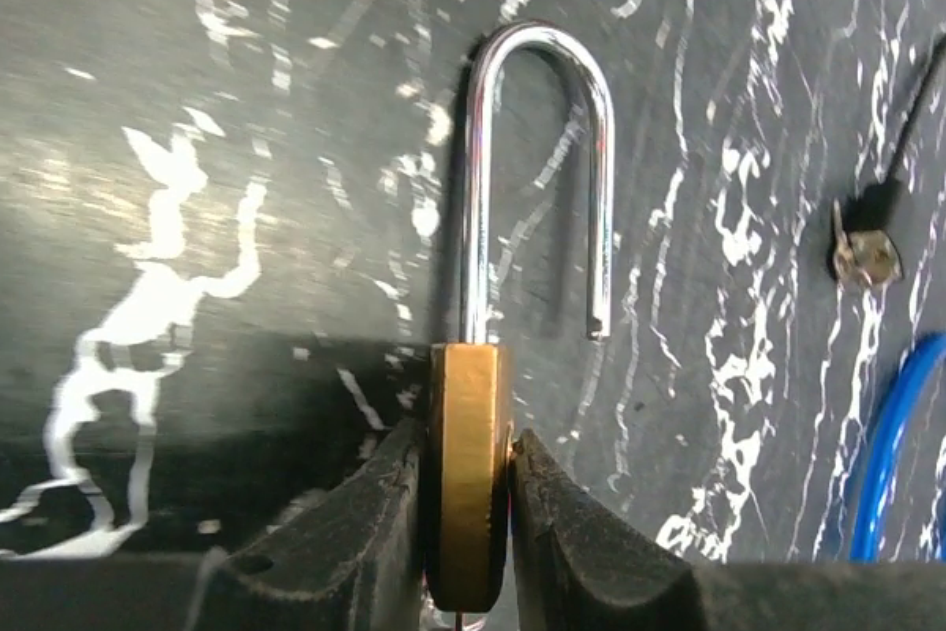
The brass padlock near (470, 429) has a depth from the camera of 0.130m.
